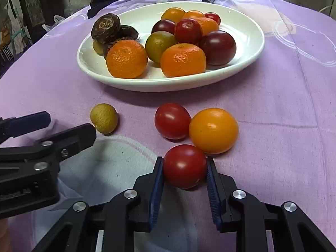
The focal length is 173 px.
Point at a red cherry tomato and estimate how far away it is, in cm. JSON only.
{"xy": [185, 166], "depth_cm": 10.4}
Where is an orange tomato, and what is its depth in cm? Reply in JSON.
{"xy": [213, 131], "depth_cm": 11.3}
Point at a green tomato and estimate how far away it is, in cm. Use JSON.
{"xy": [159, 46], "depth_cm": 16.6}
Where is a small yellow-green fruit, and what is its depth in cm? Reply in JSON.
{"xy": [103, 118], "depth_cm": 13.6}
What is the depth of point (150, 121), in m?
0.154
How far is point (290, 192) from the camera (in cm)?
10.8
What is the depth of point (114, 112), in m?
0.144
